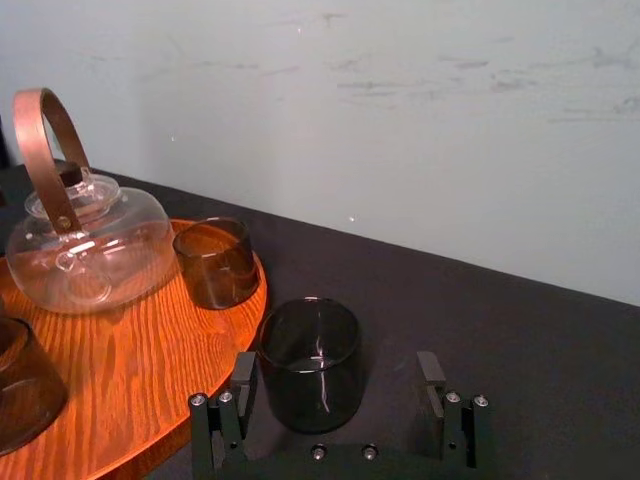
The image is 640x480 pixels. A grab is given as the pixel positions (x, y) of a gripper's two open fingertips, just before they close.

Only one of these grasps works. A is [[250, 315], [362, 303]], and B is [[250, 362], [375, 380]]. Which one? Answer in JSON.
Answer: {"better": "B", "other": "misses"}

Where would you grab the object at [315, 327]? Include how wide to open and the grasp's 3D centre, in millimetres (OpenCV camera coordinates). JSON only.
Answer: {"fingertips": [[246, 372], [378, 356]], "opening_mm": 86, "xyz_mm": [-6, 77, 255]}

